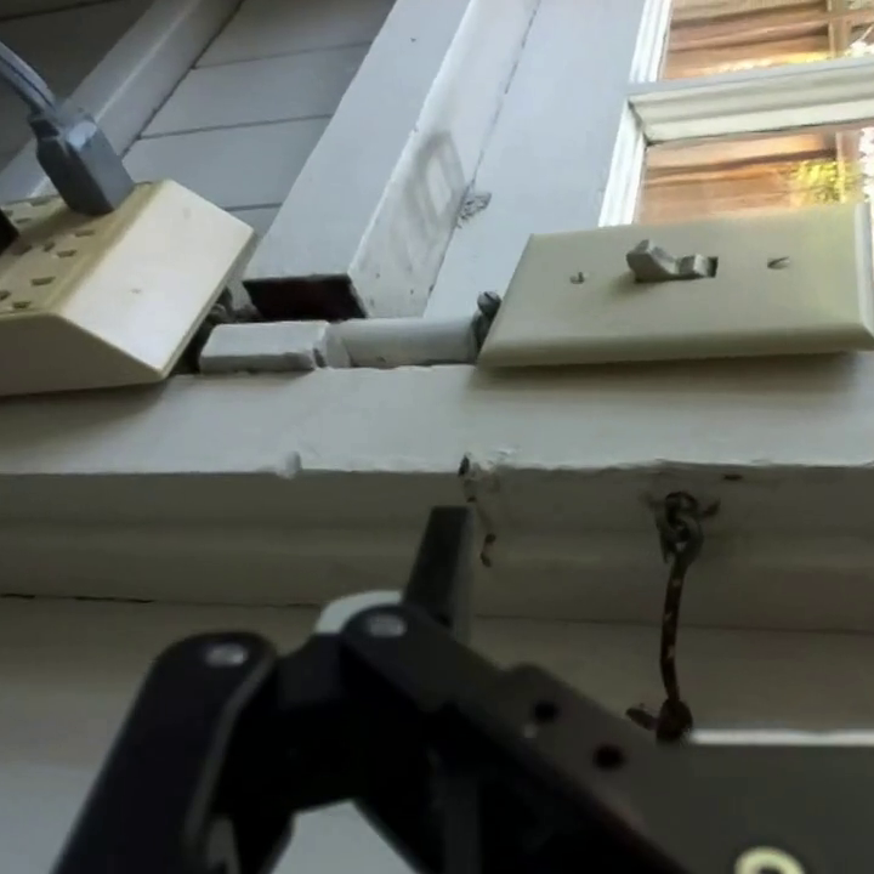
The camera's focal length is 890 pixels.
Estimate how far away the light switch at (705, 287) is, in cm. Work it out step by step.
Real size ~ 10.7 cm
Edges: (502, 304), (871, 275)
Size in pixels = sqrt((871 - 502)**2 + (304 - 275)**2) = 370 px
Depth = focal length * real size / size in pixels = 890 * 10.7 / 370 = 25.7 cm
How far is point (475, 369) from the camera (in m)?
0.27
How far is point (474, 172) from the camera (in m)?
0.42
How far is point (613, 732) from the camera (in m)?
0.09
